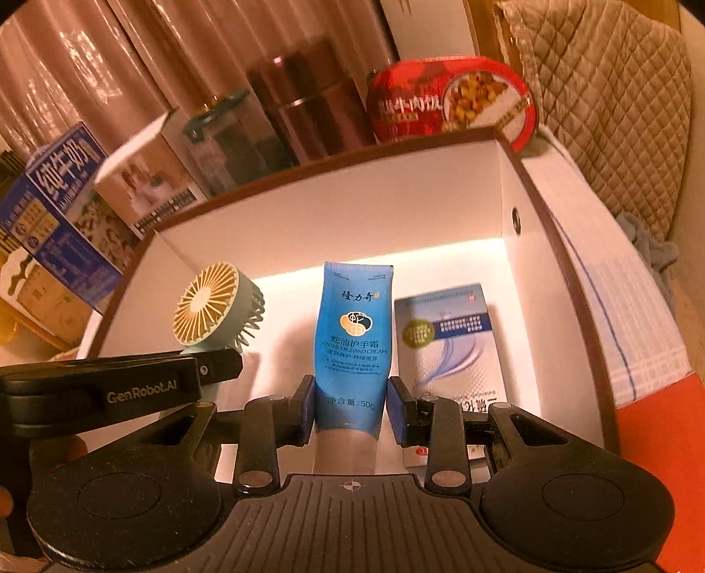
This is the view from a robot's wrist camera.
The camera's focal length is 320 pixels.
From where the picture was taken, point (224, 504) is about 5.0 cm away.
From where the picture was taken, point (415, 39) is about 63.6 cm away.
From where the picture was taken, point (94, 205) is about 36.4 cm away.
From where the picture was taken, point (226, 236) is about 30.6 cm away.
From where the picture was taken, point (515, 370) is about 21.7 cm away.
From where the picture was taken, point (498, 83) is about 27.6 cm away.
